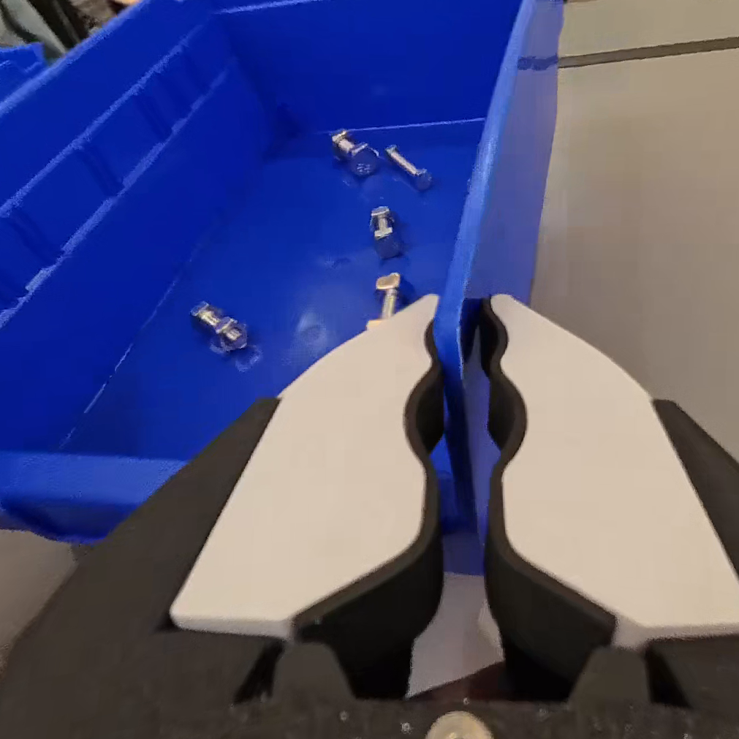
what is distance of pixel (66, 267) to the camera
Answer:
It's about 0.269 m away.
Distance of pixel (606, 208) from camera < 0.2 m?
Answer:
no
How far apart, point to point, are pixel (66, 267) and pixel (412, 209)?
Answer:
Looks like 0.154 m.
What's the camera depth reading for pixel (497, 20)?
Answer:
It's 0.293 m away.
Find the distance between pixel (497, 20) and pixel (112, 550).
Answer:
~0.314 m
